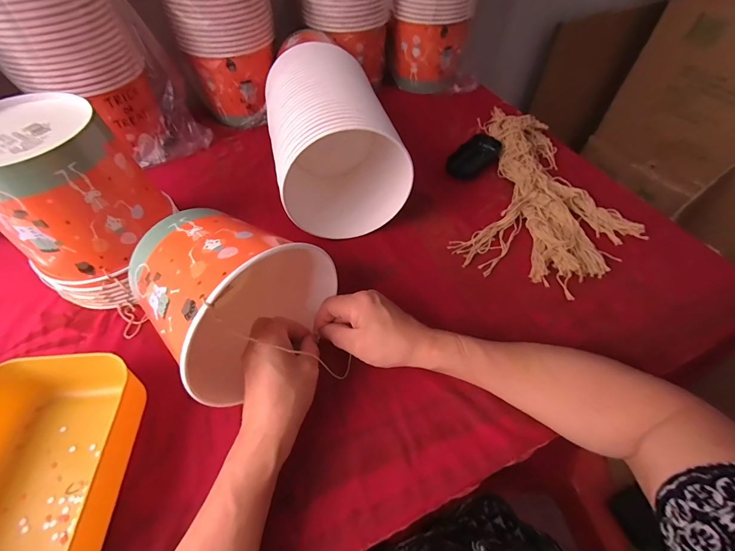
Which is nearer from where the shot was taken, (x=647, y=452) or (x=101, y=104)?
(x=647, y=452)

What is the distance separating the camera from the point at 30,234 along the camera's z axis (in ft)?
1.051

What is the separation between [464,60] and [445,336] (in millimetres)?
1163

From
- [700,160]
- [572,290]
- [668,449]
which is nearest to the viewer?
[668,449]

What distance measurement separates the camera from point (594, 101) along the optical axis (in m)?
1.072

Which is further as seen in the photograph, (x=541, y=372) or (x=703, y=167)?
(x=703, y=167)

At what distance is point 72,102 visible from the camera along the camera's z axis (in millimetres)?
344

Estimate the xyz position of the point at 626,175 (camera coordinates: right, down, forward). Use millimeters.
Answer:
(926, -355, 1200)

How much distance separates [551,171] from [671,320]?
28.3cm

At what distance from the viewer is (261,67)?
0.581 meters

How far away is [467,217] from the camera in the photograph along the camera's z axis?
503 mm

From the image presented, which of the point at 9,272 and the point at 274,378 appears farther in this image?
the point at 9,272

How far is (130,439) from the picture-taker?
1.018ft

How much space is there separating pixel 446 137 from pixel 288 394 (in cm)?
53.6

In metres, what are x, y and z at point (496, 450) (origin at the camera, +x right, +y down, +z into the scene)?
(0.125, 0.169, 0.324)

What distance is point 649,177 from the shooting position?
113.6 centimetres

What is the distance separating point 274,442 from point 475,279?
298mm

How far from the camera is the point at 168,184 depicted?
548mm

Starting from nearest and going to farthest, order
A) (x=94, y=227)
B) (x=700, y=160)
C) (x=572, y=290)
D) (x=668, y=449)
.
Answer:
(x=668, y=449)
(x=94, y=227)
(x=572, y=290)
(x=700, y=160)

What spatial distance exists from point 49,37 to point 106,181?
24.6cm

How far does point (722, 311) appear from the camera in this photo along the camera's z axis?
1.352ft

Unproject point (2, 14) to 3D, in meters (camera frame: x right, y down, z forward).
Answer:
(-0.413, -0.295, 0.380)

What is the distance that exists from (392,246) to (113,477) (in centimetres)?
37.4
